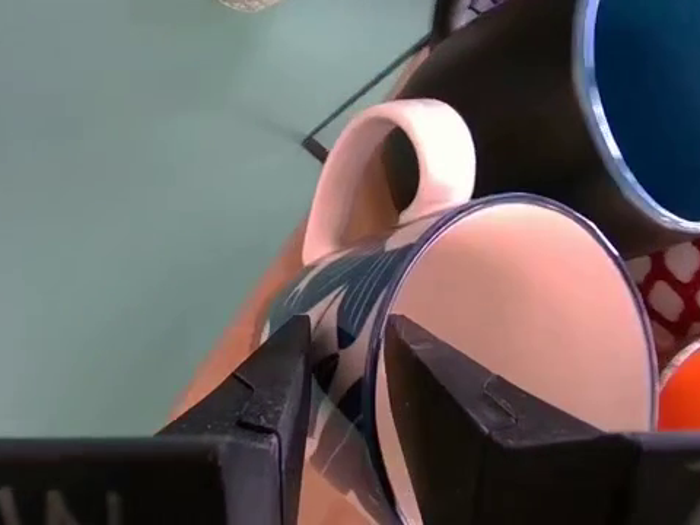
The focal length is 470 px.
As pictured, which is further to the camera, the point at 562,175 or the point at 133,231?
the point at 133,231

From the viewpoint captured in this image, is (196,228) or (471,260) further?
(196,228)

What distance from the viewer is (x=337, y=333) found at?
98 millimetres

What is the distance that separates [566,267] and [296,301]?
7.0cm

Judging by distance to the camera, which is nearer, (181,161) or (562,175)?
(562,175)

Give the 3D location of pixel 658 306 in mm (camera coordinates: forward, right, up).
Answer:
(197, 122, -18)

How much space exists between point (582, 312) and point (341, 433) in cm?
7.7

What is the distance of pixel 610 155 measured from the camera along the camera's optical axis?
0.128 meters

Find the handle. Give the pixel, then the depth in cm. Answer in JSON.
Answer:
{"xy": [382, 166], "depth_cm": 13.9}

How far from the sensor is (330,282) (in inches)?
4.39

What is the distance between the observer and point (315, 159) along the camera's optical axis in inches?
14.30

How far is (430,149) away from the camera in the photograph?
0.111 meters

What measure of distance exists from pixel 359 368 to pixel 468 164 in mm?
55

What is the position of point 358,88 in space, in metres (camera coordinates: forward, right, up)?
(0.387, 0.006, 0.142)

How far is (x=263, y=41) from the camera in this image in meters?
0.352

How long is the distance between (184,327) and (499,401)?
0.271 metres

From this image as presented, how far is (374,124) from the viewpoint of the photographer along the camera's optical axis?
0.126m

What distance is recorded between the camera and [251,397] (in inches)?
2.60
